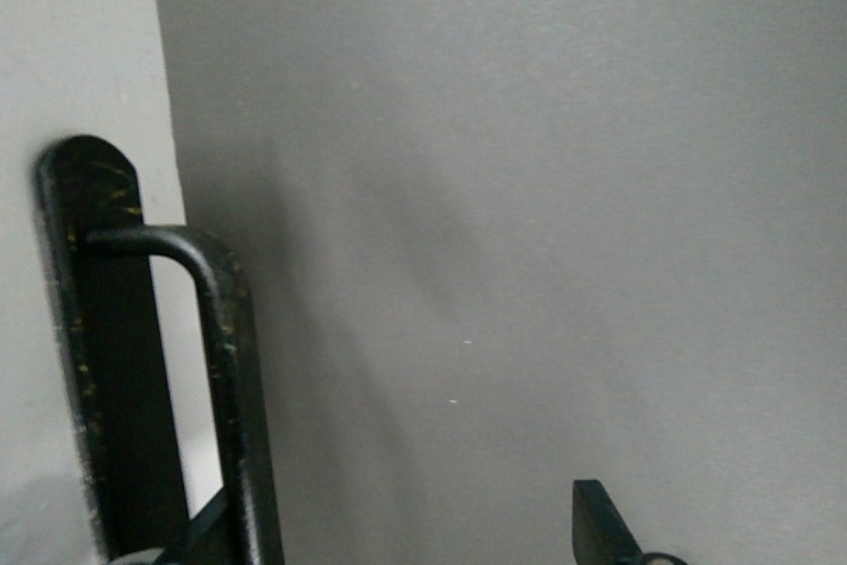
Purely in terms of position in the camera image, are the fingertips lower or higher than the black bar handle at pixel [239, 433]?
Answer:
lower
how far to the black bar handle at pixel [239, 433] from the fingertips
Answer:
6.5 cm
